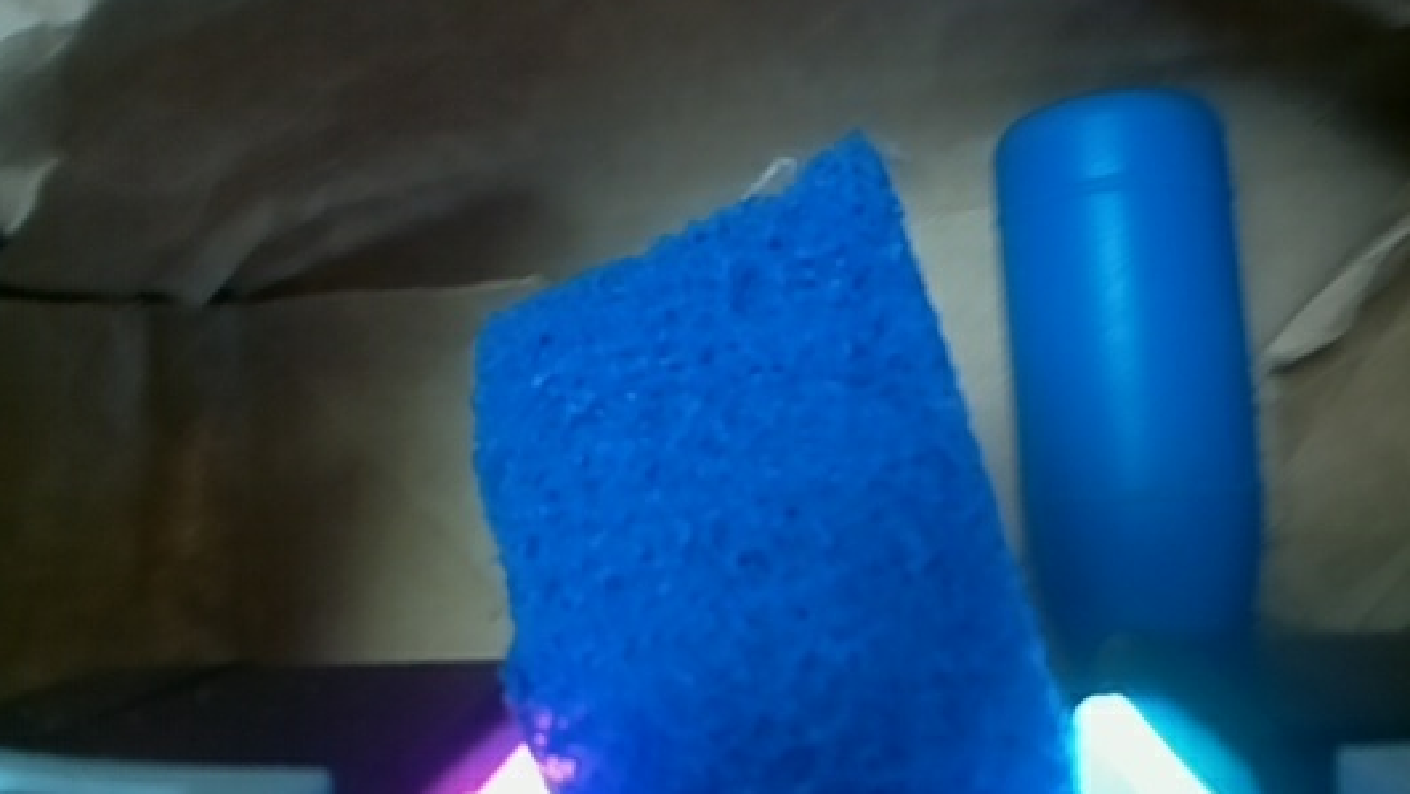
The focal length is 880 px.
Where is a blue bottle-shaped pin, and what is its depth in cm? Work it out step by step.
Pixel: (1140, 476)
Opposite edges: (1015, 381), (1248, 361)
Apparent span = sqrt((1248 - 1015)**2 + (381 - 361)**2) = 234 px
Physical span ~ 3.1 cm
Distance from the camera = focal length * physical span / apparent span = 880 * 3.1 / 234 = 11.7 cm
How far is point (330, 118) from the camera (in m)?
0.137
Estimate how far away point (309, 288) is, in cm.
16.8
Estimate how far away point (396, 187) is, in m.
0.158
